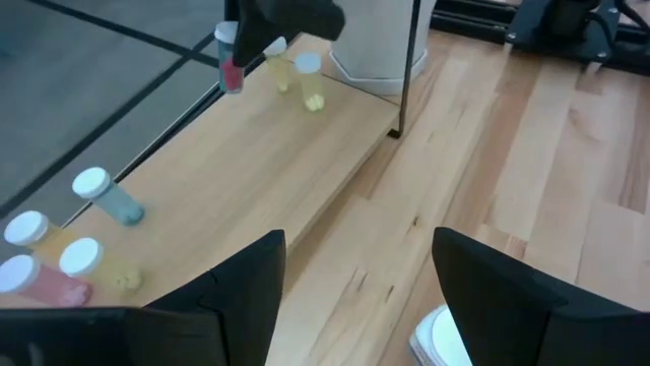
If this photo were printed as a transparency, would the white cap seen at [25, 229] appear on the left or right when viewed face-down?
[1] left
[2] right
2
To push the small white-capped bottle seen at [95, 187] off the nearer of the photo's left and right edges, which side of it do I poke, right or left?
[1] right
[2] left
1
